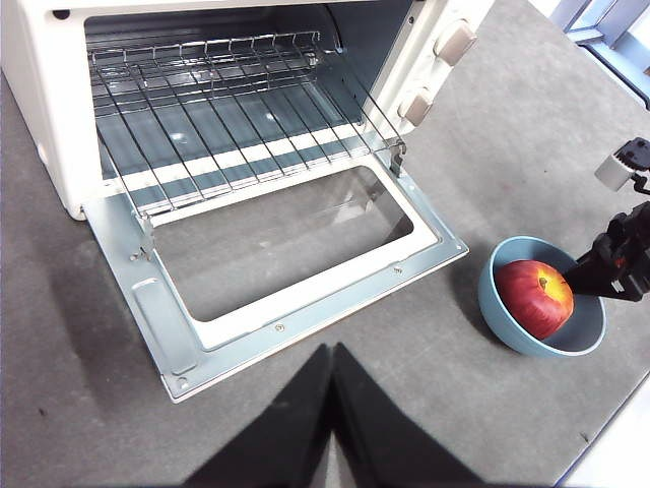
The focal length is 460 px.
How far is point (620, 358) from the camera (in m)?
0.491
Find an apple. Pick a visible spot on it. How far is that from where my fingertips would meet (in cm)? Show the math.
Where the fingertips would meet: at (336, 355), depth: about 12.3 cm
Apple: at (535, 294), depth: about 40.9 cm
Forward = object depth - fingertip depth = 40.9 - 12.3 = 28.6 cm
Right of the fingertips: about 17.8 cm
Down from the fingertips: about 1.4 cm
Straight-line distance = sqrt(forward^2 + right^2 + down^2) = sqrt(28.6^2 + 17.8^2 + 1.4^2) = 33.7 cm
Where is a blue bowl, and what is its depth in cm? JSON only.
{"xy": [581, 334], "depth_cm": 42.9}
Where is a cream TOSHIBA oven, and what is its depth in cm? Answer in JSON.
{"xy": [219, 136], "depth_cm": 46.2}
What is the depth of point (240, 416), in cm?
33.9
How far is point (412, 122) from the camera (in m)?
0.492
